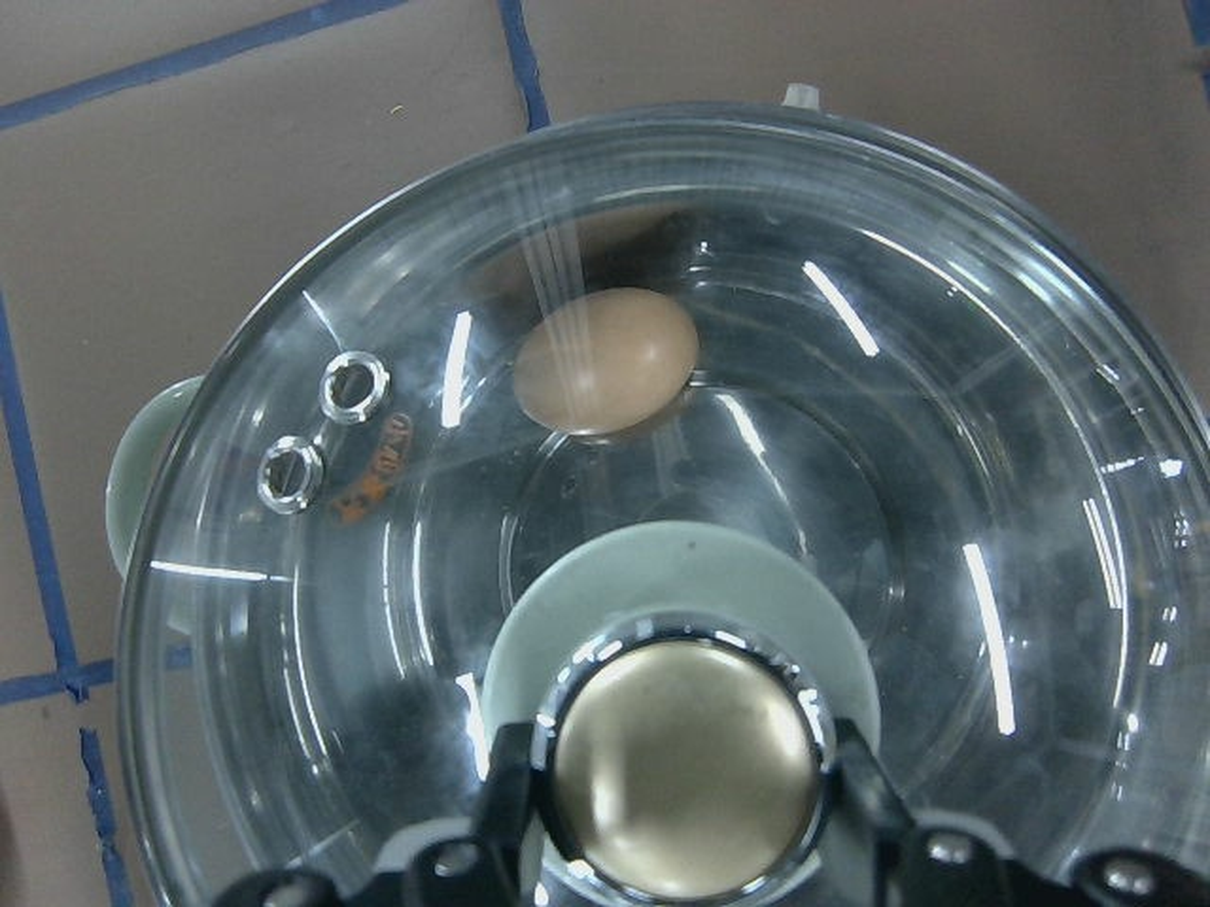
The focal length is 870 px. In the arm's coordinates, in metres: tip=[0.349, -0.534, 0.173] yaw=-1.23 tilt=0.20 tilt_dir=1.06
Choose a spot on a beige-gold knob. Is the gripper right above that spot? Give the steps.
Beige-gold knob: at (687, 770)
Going straight down, the gripper lands at: (674, 776)
Offset right in the picture ≈ 0.004 m
Offset up in the picture ≈ 0.008 m
Picture right, in the arm's axes = (cos(yaw), sin(yaw)) = (cos(-1.23), sin(-1.23)) = (0.334, -0.942)
Picture up, in the arm's axes = (-sin(yaw), cos(yaw)) = (0.942, 0.334)
Move = offset right · picture right + offset up · picture up = 0.004 · (0.334, -0.942) + 0.008 · (0.942, 0.334) = (0.009, -0.001) m
Target = tip + move = (0.349, -0.534) + (0.009, -0.001) = (0.358, -0.535) m
Length of the move = √(0.009² + (-0.001)²) = 0.009 m
Lined up (within 0.02 m)? 0.009 < 0.02, so yes
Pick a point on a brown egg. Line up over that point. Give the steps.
Brown egg: at (611, 358)
Going straight down, the gripper lands at: (674, 776)
Offset right in the picture ≈ -0.023 m
Offset up in the picture ≈ 0.094 m
Picture right, in the arm's axes = (cos(yaw), sin(yaw)) = (cos(-1.23), sin(-1.23)) = (0.334, -0.942)
Picture up, in the arm's axes = (-sin(yaw), cos(yaw)) = (0.942, 0.334)
Move = offset right · picture right + offset up · picture up = -0.023 · (0.334, -0.942) + 0.094 · (0.942, 0.334) = (0.081, 0.053) m
Target = tip + move = (0.349, -0.534) + (0.081, 0.053) = (0.430, -0.481) m
Length of the move = √(0.081² + 0.053²) = 0.097 m
Lined up to begin with (within 0.02 m)? 0.097 ≥ 0.02, so no
